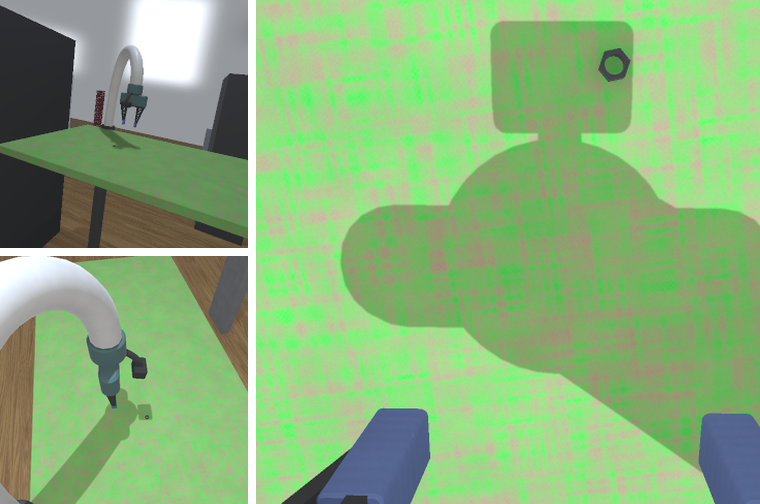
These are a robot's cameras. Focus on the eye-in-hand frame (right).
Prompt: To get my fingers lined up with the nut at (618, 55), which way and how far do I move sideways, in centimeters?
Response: Roughly 1.8 cm to the right.

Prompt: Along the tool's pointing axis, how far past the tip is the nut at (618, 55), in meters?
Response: Roughly 0.094 m ahead of the tips.

